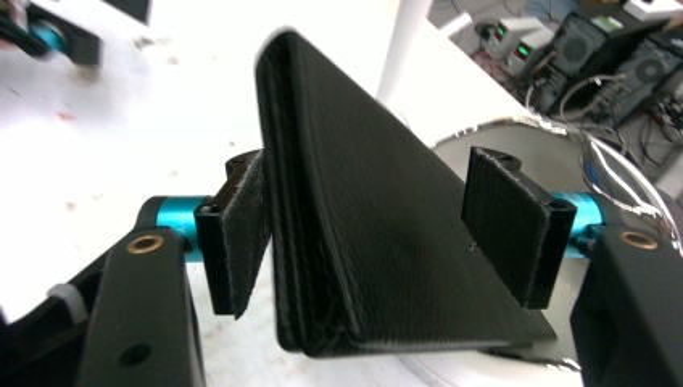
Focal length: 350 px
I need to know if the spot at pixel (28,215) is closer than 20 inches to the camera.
yes

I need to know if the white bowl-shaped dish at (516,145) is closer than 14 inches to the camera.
yes

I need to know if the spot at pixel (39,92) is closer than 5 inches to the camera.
no

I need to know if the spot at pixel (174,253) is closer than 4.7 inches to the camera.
yes

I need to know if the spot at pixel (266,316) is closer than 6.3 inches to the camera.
no

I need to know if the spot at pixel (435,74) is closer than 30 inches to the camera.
yes

